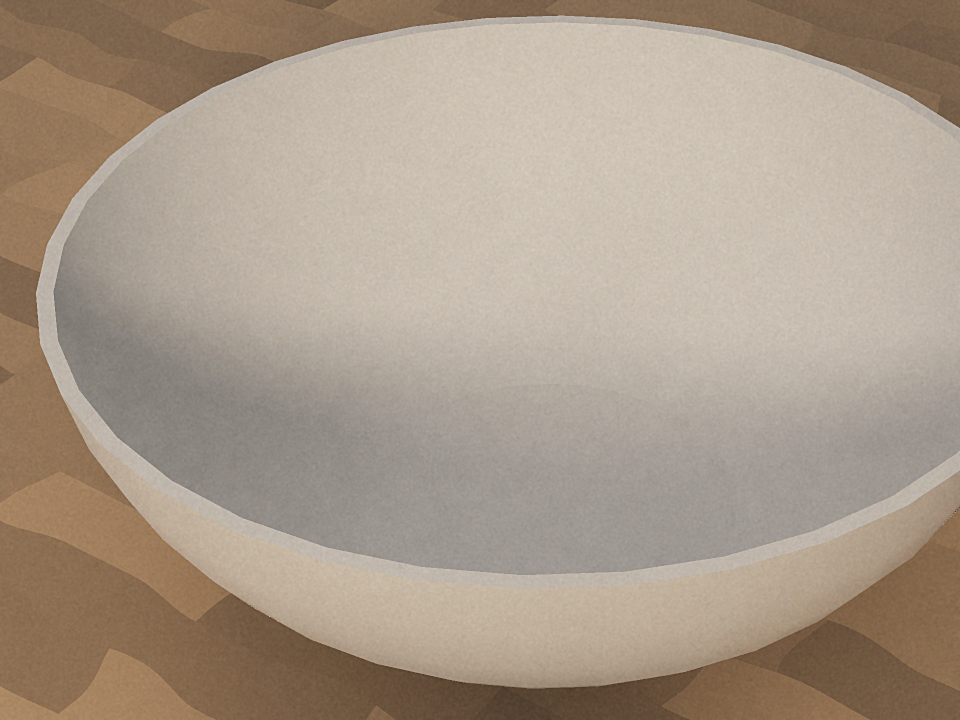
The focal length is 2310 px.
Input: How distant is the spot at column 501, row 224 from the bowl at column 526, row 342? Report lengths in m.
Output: about 0.026 metres
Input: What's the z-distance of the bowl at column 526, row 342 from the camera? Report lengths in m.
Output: about 0.478 metres
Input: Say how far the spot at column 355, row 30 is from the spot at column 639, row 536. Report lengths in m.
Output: about 0.219 metres
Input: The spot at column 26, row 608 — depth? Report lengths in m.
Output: about 0.424 metres
